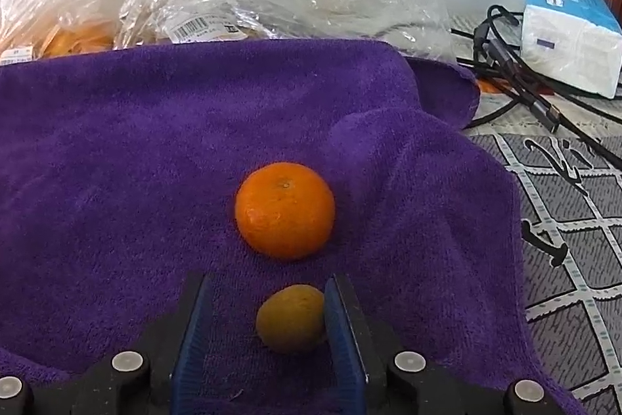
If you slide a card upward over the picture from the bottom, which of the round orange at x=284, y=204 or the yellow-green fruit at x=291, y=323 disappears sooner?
the yellow-green fruit
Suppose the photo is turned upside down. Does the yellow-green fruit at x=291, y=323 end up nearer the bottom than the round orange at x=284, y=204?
no
